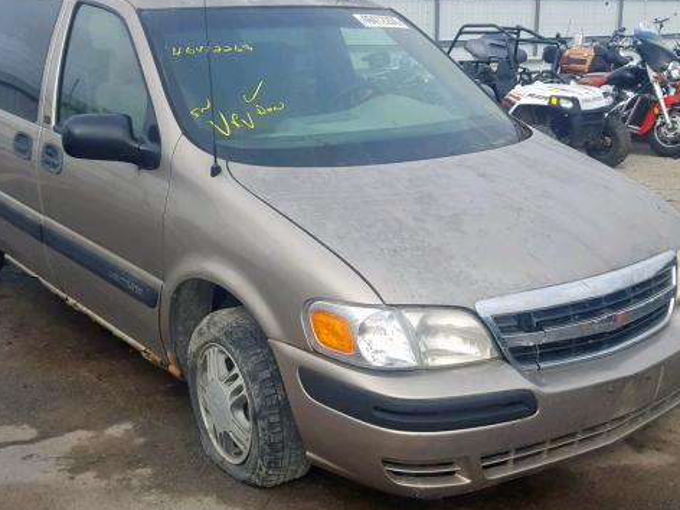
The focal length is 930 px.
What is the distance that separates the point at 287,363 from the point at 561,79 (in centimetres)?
944

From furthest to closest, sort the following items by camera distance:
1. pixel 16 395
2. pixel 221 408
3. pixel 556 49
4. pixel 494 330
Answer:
pixel 556 49
pixel 16 395
pixel 221 408
pixel 494 330

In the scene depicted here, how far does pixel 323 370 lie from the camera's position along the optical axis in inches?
112

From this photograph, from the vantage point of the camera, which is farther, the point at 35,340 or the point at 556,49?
the point at 556,49

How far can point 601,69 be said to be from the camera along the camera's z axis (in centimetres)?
1241

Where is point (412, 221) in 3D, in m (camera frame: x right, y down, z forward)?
(0.24, -0.11, 3.11)

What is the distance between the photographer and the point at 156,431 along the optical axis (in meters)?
3.82

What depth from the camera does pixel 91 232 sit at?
3950mm

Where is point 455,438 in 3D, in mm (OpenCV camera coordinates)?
(342, 542, 2739)

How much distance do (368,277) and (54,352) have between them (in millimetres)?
2430

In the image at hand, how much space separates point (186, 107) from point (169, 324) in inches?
33.3

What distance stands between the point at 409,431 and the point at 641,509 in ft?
3.55

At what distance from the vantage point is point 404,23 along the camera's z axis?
4.69m

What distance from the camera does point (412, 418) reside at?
2705mm

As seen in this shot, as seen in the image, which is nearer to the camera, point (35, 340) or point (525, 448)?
point (525, 448)

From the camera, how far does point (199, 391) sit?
350 centimetres

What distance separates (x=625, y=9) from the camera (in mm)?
20075

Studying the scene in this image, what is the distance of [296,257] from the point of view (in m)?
2.93

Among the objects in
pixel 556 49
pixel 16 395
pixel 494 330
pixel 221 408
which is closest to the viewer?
pixel 494 330

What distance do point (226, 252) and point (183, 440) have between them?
3.23ft

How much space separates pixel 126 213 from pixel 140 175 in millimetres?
180

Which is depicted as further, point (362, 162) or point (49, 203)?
point (49, 203)

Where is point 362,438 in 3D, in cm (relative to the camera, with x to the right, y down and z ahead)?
(7, 56, 280)
